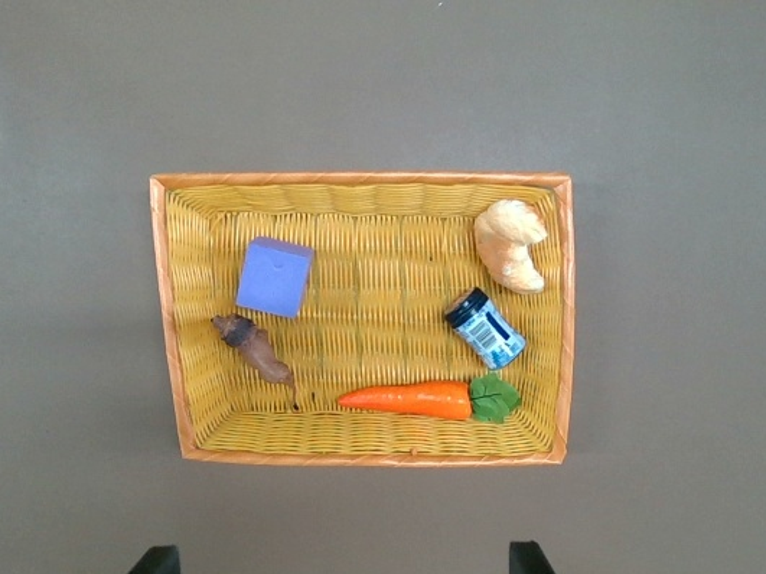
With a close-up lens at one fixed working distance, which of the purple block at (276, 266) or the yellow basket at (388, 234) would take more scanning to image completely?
the yellow basket
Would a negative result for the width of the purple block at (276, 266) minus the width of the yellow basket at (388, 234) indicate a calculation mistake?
no
